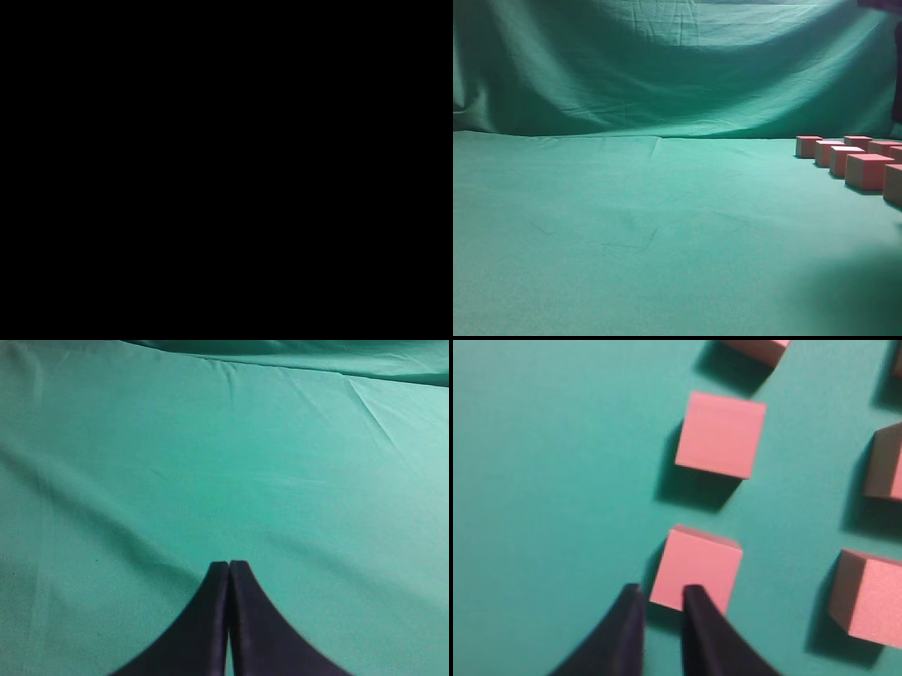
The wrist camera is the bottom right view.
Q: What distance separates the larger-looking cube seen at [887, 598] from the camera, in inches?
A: approximately 6.3 inches
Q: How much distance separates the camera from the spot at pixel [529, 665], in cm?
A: approximately 19.6 centimeters
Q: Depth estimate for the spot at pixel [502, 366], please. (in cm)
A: approximately 19.2 centimeters
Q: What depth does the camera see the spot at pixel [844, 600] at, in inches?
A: approximately 6.8 inches
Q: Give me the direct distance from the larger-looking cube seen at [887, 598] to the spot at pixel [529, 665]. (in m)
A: approximately 0.159 meters
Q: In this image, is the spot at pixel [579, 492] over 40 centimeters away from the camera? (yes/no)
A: no
